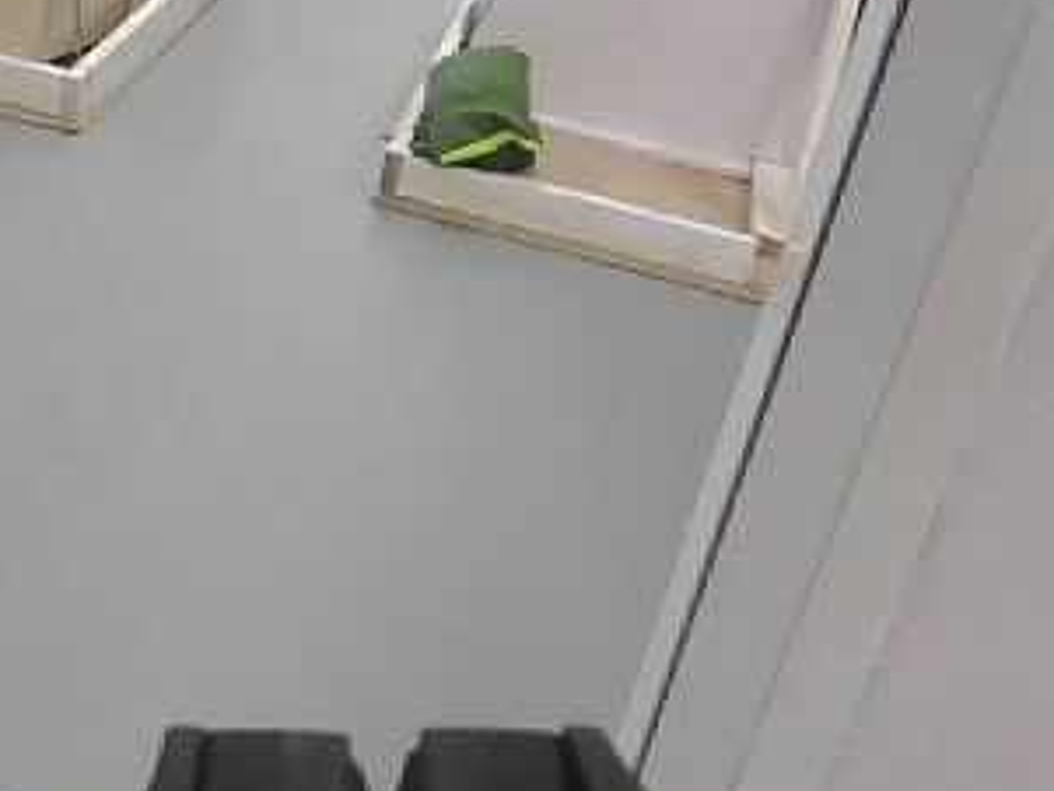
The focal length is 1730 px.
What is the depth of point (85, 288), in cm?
234.1
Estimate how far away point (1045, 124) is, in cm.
48.3
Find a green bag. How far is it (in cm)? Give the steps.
Position in the image: (474, 124)
Edge pixels: (426, 98), (530, 113)
Apparent size = √((530 − 426)² + (113 − 98)²) = 105 px
True size ≈ 17.1 cm
Depth = focal length × true size ÷ apparent size = 1730 × 17.1 ÷ 105 = 281.7 cm
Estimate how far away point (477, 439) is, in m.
2.189
